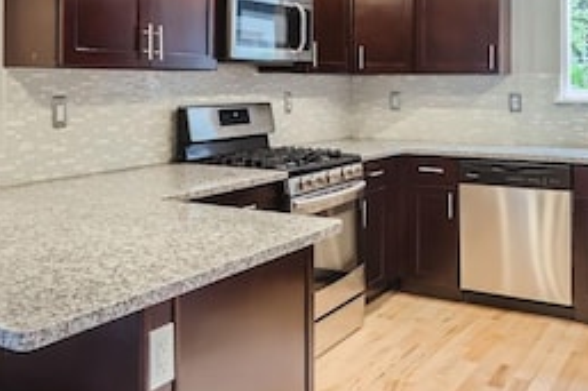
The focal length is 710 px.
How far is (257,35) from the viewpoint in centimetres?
349

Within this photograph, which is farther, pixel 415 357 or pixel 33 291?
pixel 415 357

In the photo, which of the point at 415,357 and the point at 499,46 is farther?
the point at 499,46

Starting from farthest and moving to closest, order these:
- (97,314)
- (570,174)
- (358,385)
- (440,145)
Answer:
(440,145) → (570,174) → (358,385) → (97,314)

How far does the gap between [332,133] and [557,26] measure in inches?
63.2

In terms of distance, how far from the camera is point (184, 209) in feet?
7.28

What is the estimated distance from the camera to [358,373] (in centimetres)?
333

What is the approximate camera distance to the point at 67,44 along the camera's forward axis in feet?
8.27

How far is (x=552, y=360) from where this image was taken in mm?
3529

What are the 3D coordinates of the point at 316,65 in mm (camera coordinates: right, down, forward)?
(133, -787, 4179)

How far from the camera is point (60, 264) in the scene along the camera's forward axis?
5.02ft

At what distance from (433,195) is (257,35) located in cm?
151

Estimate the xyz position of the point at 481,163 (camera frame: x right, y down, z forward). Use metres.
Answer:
(1.07, -0.20, 4.13)

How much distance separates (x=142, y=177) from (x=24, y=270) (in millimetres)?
1553

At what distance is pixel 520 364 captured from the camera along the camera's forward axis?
136 inches

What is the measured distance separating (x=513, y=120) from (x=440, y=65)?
1.98 ft

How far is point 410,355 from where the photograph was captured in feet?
11.6

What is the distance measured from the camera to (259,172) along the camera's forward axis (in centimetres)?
317

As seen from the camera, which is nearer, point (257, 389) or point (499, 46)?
point (257, 389)

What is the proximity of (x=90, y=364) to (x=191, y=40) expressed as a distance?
1911 mm

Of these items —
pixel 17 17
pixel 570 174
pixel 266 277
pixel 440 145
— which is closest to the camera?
pixel 266 277

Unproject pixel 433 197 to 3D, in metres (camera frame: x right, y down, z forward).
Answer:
(0.82, -0.01, 4.29)

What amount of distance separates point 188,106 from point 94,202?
1329 mm
